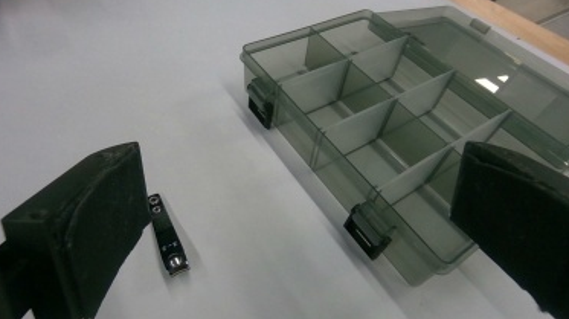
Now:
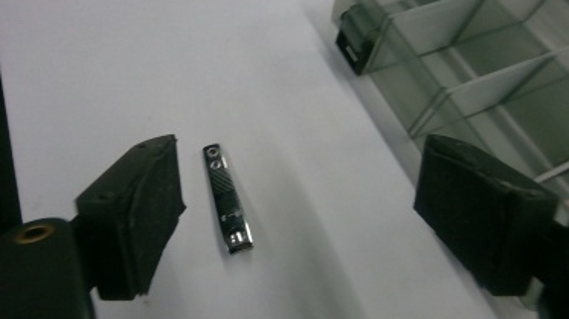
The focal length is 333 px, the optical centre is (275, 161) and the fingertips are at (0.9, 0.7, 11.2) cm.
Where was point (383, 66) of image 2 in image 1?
[286, 120]
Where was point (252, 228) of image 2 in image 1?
[188, 254]
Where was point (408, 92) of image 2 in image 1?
[302, 136]
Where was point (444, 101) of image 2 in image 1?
[322, 139]
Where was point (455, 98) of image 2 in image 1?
[328, 135]
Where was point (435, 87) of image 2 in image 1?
[315, 129]
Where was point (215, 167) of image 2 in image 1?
[156, 211]
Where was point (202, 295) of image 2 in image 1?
[148, 314]
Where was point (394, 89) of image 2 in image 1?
[295, 135]
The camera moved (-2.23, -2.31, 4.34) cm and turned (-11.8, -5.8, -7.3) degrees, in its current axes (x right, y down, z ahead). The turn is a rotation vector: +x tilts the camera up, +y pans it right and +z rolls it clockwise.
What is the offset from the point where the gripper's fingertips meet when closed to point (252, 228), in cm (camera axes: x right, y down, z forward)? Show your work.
In image 1: (188, 254)
Lens distortion: small
Without the rotation = (188, 254) rotated by (11.8, 5.8, 7.3) degrees = (219, 173)
Shift in y = 173 - 228 = -55 px
Pixels from centre = 173 - 161 = 12 px
Depth = (focal length * move down - pixels from centre * move ahead) / shift = (333 * (-2.31) - 12 * 4.34) / (-55) = (-769.23 - 52.08) / (-55) = -821.31 / (-55) = 14.9 cm
Right of the camera = (x - centre x) * depth / focal length = (252 - 275) * 14.9 / 333 = -1.0 cm
Down from the camera = (y - centre y) * depth / focal length = (228 - 161) * 14.9 / 333 = 3.0 cm
Offset = (right, down, depth) - fingertips = (-1.0, 3.0, 14.9) - (0.9, 0.7, 11.2) = (-1.9, 2.3, 3.7) cm
Would the fingertips close on that exact spot? no
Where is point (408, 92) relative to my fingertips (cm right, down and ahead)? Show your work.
In image 1: (302, 136)
Lens distortion: small
Without the rotation = (302, 136) rotated by (11.8, 5.8, 7.3) degrees = (346, 70)
Shift in x = 346 - 408 = -62 px
Pixels from centre = 346 - 275 = 71 px
Depth = (focal length * move right - pixels from centre * move ahead) / shift = (333 * (-2.23) - 71 * 4.34) / (-62) = (-742.59 - 308.14) / (-62) = -1050.73 / (-62) = 16.9 cm
Right of the camera = (x - centre x) * depth / focal length = (408 - 275) * 16.9 / 333 = 6.7 cm
Down from the camera = (y - centre y) * depth / focal length = (92 - 161) * 16.9 / 333 = -3.5 cm
Offset = (right, down, depth) - fingertips = (6.7, -3.5, 16.9) - (0.9, 0.7, 11.2) = (5.8, -4.2, 5.7) cm
Would the fingertips close on that exact spot? no
